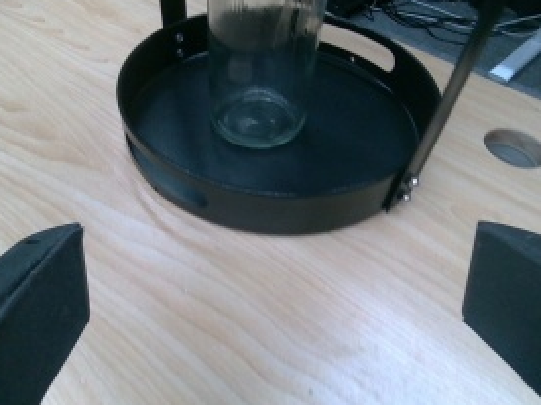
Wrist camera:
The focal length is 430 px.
Looking at this photo, what's the depth of the spot at (402, 16)?

75.3 inches

I need to know which of the spot at (494, 59) and the spot at (142, 333) is farther from the camera.

the spot at (494, 59)

Out of the spot at (187, 384) and the spot at (414, 272), which one is the farther away?

the spot at (414, 272)

What distance separates the spot at (351, 97) from the spot at (494, 59)?

63.9 inches

Find which of the spot at (240, 301) and the spot at (351, 97) lies farther from the camera.

the spot at (351, 97)

